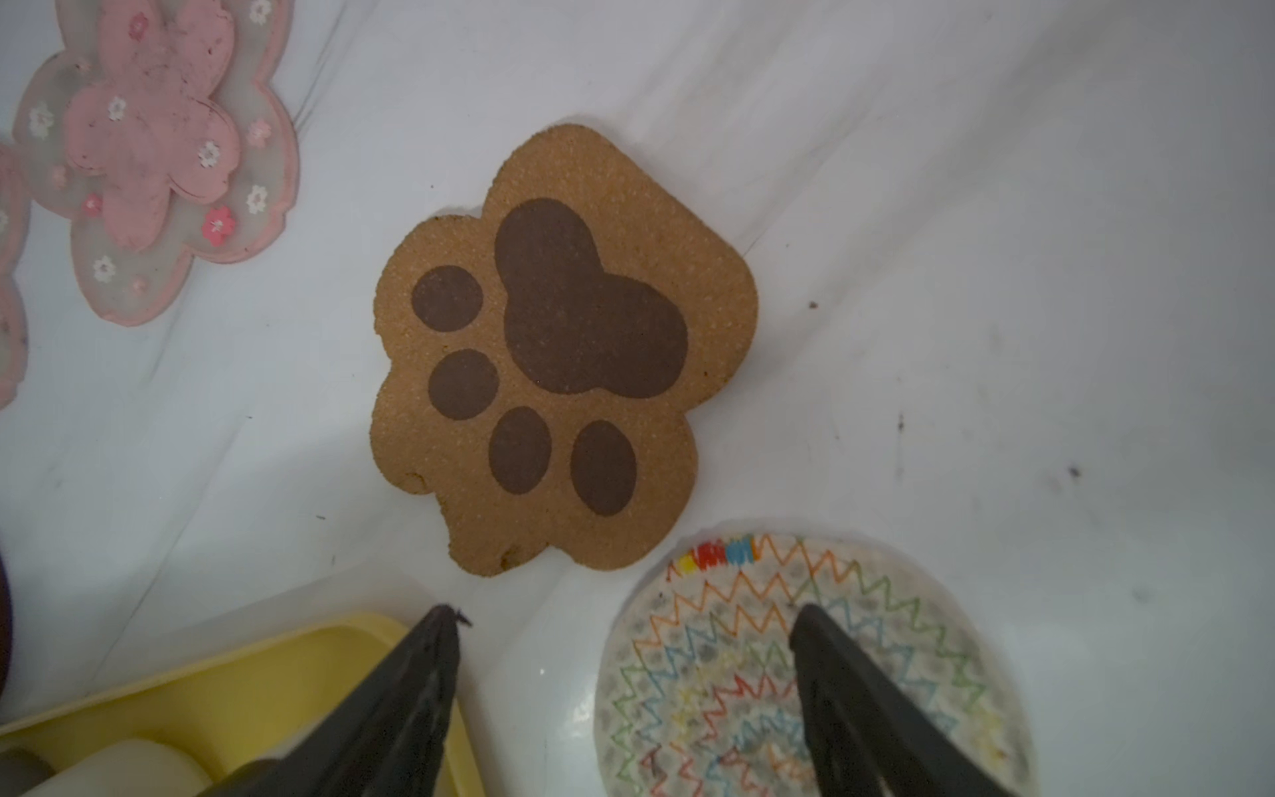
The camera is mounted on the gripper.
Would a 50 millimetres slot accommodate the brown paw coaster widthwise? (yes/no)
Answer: no
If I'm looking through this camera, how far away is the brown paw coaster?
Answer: 133 millimetres
